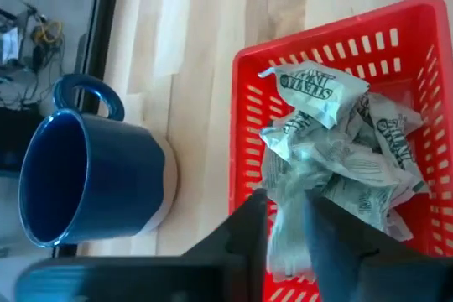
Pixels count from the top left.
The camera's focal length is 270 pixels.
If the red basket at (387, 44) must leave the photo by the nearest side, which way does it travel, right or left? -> right
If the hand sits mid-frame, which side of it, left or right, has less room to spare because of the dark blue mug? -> left
